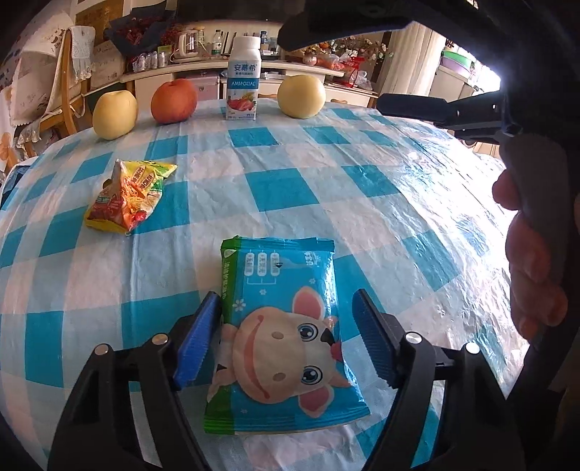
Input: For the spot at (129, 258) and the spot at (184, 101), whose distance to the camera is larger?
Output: The spot at (184, 101).
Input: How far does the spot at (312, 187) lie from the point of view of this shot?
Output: About 21.0 centimetres.
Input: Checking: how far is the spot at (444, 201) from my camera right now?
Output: About 24.7 centimetres.
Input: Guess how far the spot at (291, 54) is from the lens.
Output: About 118.4 centimetres.
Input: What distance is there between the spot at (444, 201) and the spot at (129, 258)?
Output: About 35.6 centimetres.
